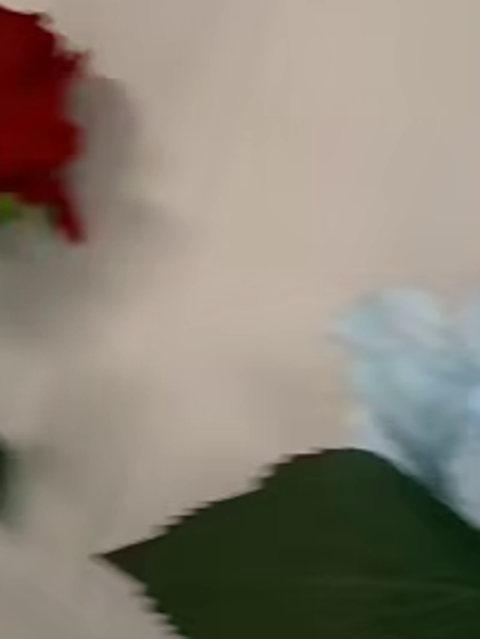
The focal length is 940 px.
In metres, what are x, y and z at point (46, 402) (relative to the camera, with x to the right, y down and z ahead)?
(-0.065, 0.028, 0.308)

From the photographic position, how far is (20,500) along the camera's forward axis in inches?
12.10

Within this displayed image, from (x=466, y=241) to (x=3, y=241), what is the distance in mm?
159

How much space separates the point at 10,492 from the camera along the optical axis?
12.20 inches

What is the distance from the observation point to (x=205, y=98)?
0.29 meters

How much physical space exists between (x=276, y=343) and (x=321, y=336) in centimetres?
1.4

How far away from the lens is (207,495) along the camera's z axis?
0.901 feet

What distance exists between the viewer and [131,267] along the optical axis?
298 mm

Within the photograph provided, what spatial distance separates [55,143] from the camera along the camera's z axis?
10.87 inches

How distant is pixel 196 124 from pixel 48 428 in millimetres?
108

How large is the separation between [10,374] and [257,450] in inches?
3.89

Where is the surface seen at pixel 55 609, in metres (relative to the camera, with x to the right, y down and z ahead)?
(-0.060, 0.095, 0.295)

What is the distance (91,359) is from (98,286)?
24 millimetres

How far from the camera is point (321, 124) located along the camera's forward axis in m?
0.27

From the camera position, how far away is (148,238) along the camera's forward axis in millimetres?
297

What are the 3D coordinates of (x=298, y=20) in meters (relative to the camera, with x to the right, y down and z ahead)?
(0.016, -0.085, 0.282)

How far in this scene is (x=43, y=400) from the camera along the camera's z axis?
1.012 feet

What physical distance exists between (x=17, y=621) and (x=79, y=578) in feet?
0.10
